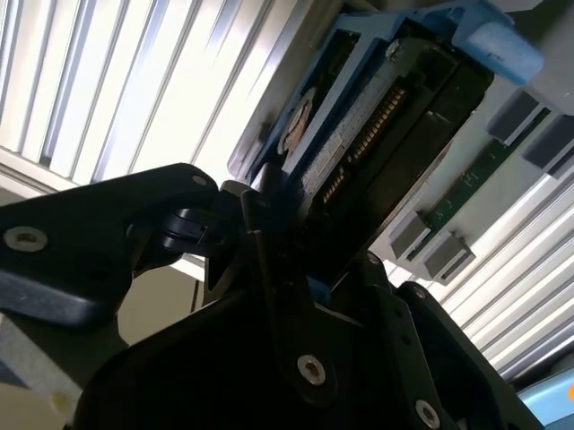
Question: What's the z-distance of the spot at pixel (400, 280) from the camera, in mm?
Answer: Around 318 mm

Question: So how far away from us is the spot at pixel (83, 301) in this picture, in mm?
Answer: Around 62 mm

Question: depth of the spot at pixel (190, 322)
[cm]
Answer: Around 7 cm

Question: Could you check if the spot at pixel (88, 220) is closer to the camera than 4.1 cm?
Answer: No

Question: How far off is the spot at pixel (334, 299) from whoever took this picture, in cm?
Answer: Around 11 cm

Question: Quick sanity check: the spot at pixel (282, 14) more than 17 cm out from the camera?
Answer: Yes

